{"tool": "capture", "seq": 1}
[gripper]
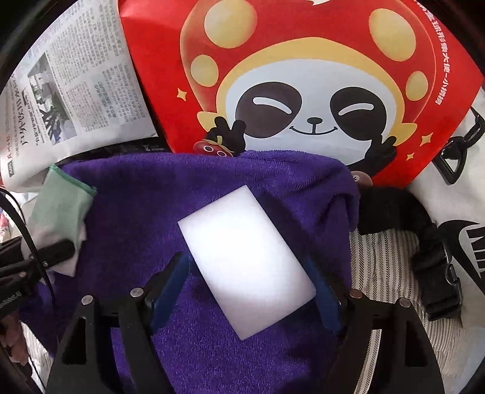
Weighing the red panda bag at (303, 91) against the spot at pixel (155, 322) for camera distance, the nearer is the spot at pixel (155, 322).
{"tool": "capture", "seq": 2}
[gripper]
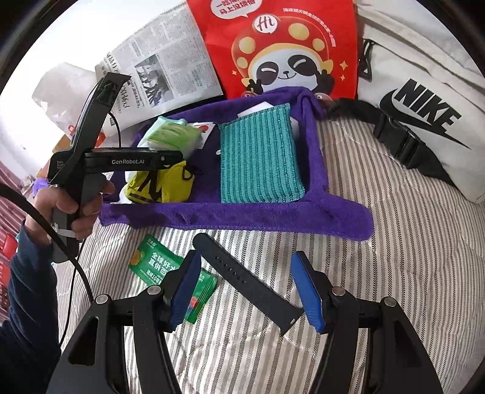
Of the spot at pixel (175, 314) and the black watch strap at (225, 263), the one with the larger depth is the black watch strap at (225, 263).
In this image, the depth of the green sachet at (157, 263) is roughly 196 mm.
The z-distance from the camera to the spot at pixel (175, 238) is 211 mm.
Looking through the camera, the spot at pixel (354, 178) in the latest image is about 188 mm away.
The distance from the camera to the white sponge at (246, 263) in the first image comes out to 97 mm.
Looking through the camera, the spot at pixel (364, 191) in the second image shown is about 176 mm away.
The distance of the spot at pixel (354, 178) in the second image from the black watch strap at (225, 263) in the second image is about 172 mm.
